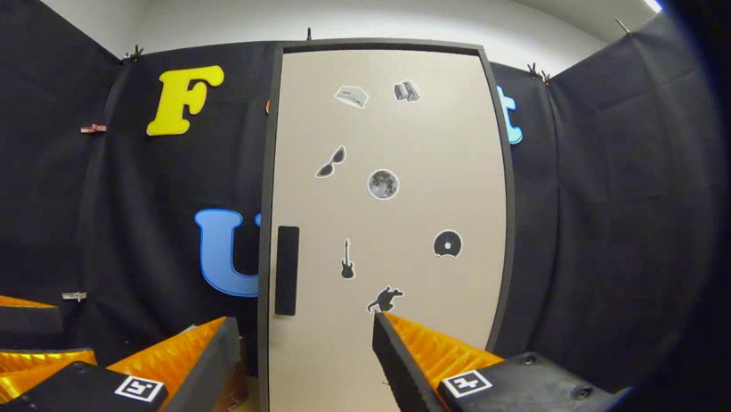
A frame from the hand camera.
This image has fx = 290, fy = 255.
### Which object, the surface at x=90, y=18 or the closed cabinet door at x=385, y=234, has more distance to the camera?
the surface at x=90, y=18

### Which object, the surface at x=207, y=81 or the surface at x=407, y=106, has more distance to the camera?
the surface at x=207, y=81

### Which object, the surface at x=131, y=348 or the handle at x=287, y=270, has more distance to the camera?
the surface at x=131, y=348

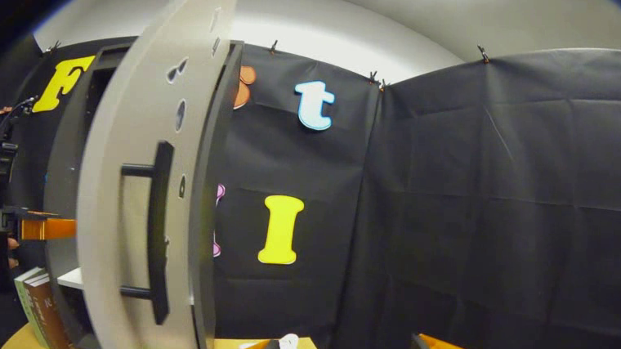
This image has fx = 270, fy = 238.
### Which object, the surface at x=336, y=112 or the surface at x=268, y=221, has more distance to the camera?
the surface at x=336, y=112

### Which object, the surface at x=302, y=266 or the surface at x=448, y=163, has more distance to the camera?
the surface at x=302, y=266

### Which object, the surface at x=283, y=301 or the surface at x=356, y=186, has more distance to the camera?
the surface at x=356, y=186

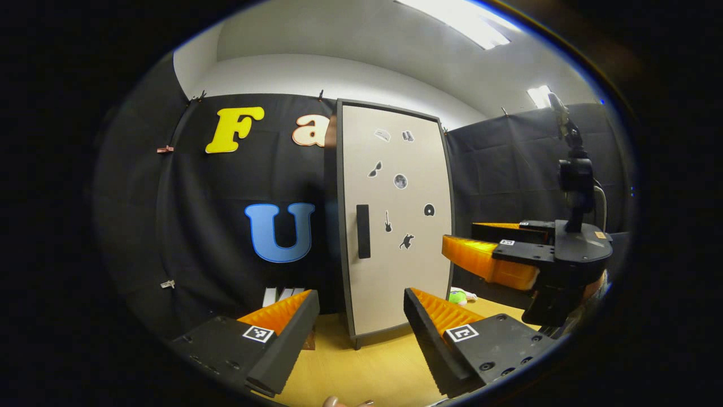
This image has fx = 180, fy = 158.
### Which object, the surface at x=313, y=71 or the surface at x=316, y=286, has more distance to the camera?
the surface at x=313, y=71

### Which object, the surface at x=479, y=157 or the surface at x=367, y=135, has more distance to the camera?
the surface at x=479, y=157

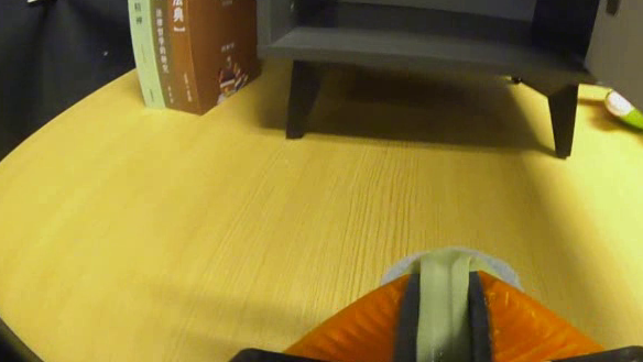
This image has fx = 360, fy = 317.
### Which object, the surface at x=625, y=208 or the surface at x=376, y=347, has more distance to the camera?
the surface at x=625, y=208

### Which object, the wooden table at x=202, y=228 or the surface at x=269, y=293, has more distance to the camera?
the wooden table at x=202, y=228

